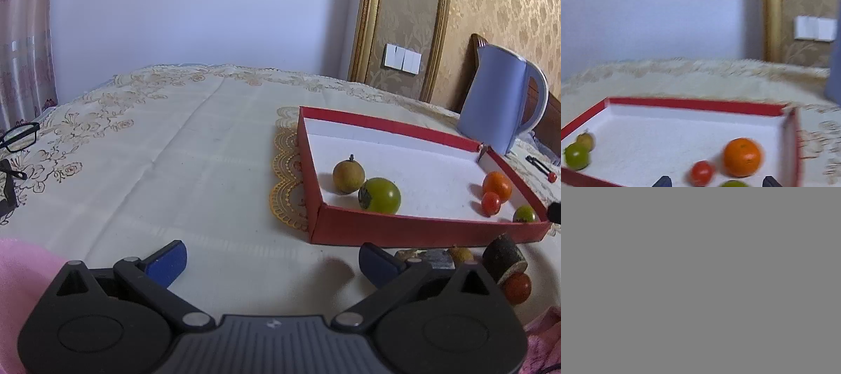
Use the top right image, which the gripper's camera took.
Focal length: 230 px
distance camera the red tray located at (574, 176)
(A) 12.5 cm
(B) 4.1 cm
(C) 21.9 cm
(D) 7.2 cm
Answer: C
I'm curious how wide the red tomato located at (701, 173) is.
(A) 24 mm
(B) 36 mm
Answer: A
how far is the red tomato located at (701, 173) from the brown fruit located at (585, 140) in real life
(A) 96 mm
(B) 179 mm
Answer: B
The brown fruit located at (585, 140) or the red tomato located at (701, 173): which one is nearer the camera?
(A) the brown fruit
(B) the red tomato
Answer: B
